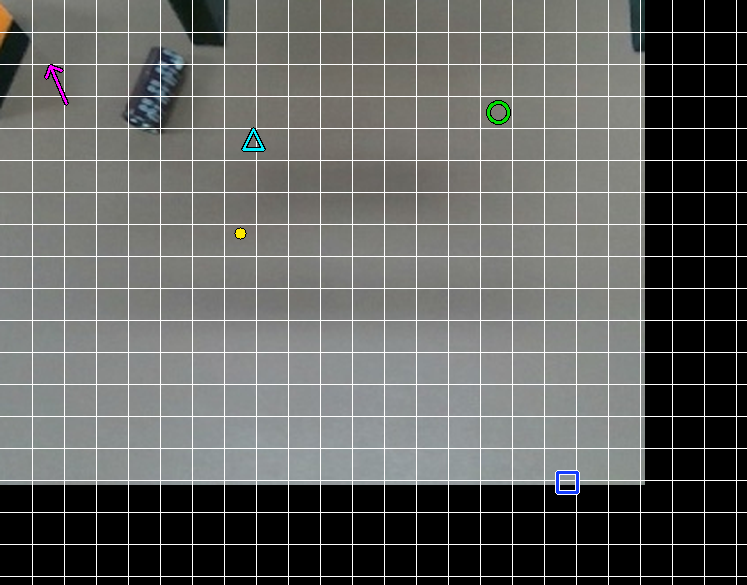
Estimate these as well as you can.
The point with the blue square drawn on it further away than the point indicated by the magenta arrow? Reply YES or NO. NO
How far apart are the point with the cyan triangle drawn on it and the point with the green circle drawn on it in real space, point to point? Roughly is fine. The point with the cyan triangle drawn on it and the point with the green circle drawn on it sit about 20 cm from each other.
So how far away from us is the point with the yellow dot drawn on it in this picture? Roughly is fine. Looking through the camera, the point with the yellow dot drawn on it is about 54 cm away.
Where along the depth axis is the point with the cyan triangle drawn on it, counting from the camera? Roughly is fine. The z-distance from the camera to the point with the cyan triangle drawn on it is 56 cm.
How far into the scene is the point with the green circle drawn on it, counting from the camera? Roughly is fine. The estimated depth of the point with the green circle drawn on it from the camera is 55 cm.
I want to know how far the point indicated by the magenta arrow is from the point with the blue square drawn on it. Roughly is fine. The segment joining the point indicated by the magenta arrow and the point with the blue square drawn on it has a length of 52 cm.
